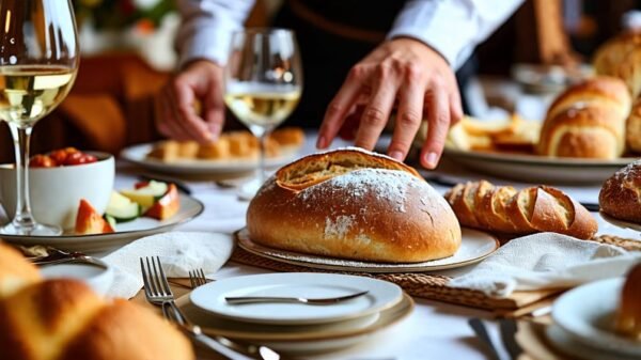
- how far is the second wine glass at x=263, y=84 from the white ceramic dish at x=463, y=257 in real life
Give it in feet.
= 2
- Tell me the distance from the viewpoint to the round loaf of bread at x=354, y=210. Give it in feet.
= 4
